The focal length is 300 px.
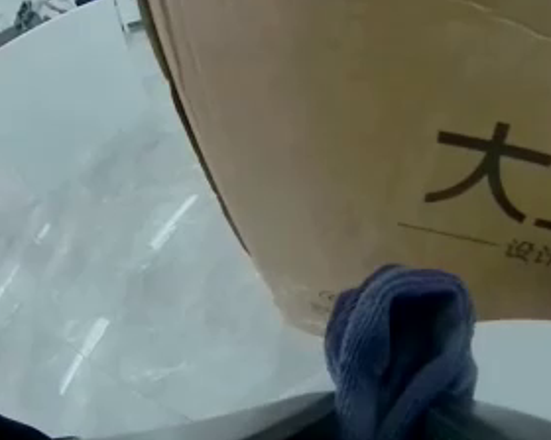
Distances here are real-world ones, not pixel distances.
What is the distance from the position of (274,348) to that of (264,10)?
0.503 metres

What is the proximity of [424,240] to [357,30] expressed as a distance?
178 millimetres

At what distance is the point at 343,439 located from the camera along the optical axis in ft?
0.260

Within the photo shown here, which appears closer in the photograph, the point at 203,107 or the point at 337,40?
the point at 337,40

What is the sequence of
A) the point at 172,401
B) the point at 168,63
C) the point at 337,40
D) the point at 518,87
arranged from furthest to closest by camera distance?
the point at 172,401, the point at 168,63, the point at 337,40, the point at 518,87

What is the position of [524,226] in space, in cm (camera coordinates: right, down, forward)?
(18.8, 0.1, 17.7)

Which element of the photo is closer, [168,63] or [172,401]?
[168,63]

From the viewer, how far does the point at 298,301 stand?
0.454 m

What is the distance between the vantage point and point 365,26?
6.02 inches

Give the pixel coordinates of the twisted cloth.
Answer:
[406,346]

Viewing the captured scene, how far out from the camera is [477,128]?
15.6 cm

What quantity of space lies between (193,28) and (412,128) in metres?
0.173

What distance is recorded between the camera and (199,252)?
2.416 feet

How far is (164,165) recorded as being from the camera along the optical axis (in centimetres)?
104.5

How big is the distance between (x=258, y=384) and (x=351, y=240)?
355 millimetres

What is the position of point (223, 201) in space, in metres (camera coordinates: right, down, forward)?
(-0.059, -0.021, 0.356)

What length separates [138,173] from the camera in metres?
1.071

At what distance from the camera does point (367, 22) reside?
0.494 ft
